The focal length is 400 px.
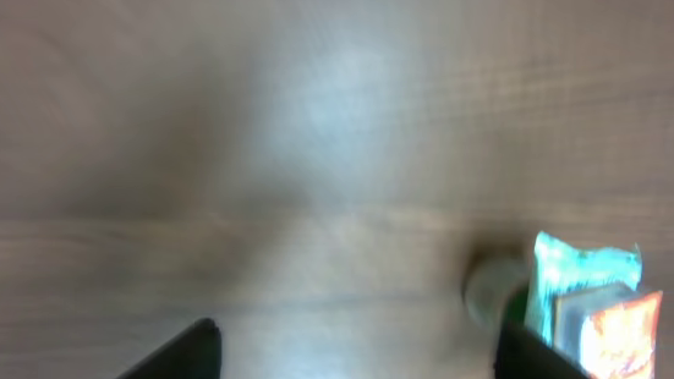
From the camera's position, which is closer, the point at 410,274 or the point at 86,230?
the point at 86,230

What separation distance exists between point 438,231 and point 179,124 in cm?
21.7

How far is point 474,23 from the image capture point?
310 millimetres

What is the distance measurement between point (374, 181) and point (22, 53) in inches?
9.81

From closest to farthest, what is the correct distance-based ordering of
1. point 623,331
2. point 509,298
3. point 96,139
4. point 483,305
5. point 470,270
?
1. point 623,331
2. point 96,139
3. point 509,298
4. point 483,305
5. point 470,270

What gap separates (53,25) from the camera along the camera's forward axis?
0.261 m

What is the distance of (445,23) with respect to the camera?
306 millimetres

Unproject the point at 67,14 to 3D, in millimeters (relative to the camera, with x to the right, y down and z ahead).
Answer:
(-172, -112, 261)

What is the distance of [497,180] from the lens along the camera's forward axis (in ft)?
1.096

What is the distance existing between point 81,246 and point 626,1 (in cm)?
47.5

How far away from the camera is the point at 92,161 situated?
10.88 inches

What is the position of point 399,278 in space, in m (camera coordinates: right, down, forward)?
(0.053, 0.074, 0.331)

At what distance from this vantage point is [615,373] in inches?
8.68

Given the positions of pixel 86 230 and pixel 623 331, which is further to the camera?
pixel 86 230

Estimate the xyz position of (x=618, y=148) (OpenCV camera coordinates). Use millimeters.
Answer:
(258, -38, 352)

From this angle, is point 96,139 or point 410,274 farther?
point 410,274

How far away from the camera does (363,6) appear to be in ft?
0.963

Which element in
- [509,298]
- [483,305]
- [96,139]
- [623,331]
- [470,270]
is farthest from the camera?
[470,270]

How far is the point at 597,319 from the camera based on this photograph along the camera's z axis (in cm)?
20.8

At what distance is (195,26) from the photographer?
275 mm

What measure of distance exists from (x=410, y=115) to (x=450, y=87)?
40 mm

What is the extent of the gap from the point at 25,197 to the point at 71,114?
6.4cm

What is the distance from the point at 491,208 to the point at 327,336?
177 mm
